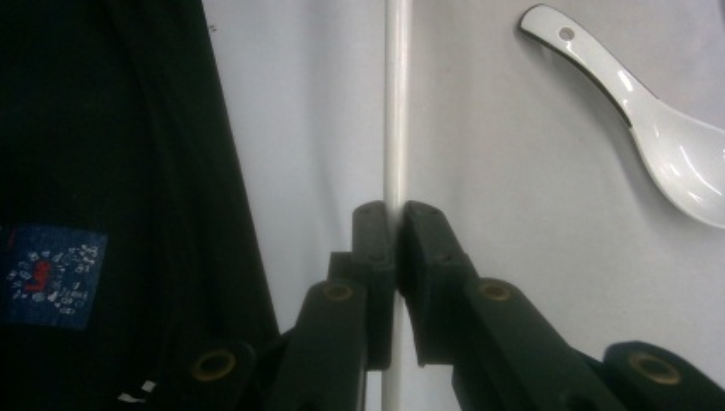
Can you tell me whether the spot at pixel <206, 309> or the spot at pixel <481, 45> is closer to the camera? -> spot at pixel <481, 45>
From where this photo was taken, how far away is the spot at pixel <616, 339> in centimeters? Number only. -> 17.1
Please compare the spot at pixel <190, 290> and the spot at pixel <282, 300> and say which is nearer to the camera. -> spot at pixel <282, 300>
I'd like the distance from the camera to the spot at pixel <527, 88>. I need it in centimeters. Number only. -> 16.9
